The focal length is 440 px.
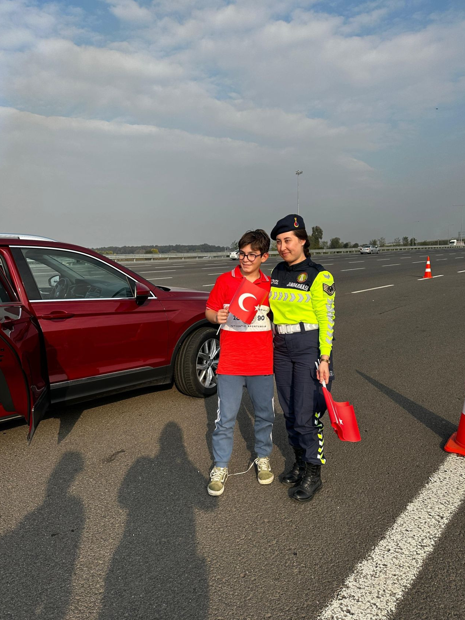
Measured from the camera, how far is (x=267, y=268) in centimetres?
2457

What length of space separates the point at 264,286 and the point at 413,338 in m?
5.12

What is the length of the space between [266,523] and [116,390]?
6.25 feet

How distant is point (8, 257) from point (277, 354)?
2251 millimetres

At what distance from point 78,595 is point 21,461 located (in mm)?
1525

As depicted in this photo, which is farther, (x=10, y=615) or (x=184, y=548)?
(x=184, y=548)

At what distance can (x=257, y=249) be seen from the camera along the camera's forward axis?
270 cm

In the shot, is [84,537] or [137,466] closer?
[84,537]

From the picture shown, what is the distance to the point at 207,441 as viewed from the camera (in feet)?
11.6

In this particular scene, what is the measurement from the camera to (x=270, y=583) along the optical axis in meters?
2.07

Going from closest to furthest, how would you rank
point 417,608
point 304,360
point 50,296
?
1. point 417,608
2. point 304,360
3. point 50,296

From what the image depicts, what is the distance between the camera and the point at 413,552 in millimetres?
2250

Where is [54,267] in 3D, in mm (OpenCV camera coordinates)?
(-1556, -372, 3829)

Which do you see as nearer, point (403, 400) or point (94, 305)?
point (94, 305)

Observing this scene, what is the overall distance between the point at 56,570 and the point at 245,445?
65.8 inches

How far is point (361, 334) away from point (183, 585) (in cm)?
608

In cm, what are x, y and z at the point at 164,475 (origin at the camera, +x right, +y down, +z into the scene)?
(-47, 115, 304)

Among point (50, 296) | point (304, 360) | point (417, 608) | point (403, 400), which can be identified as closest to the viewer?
point (417, 608)

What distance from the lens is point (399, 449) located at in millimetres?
3380

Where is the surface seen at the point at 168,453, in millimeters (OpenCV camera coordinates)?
(-492, 1105, 3374)

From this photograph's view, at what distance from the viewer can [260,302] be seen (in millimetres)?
2715

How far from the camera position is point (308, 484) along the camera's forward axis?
278 centimetres

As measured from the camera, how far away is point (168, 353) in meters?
4.20
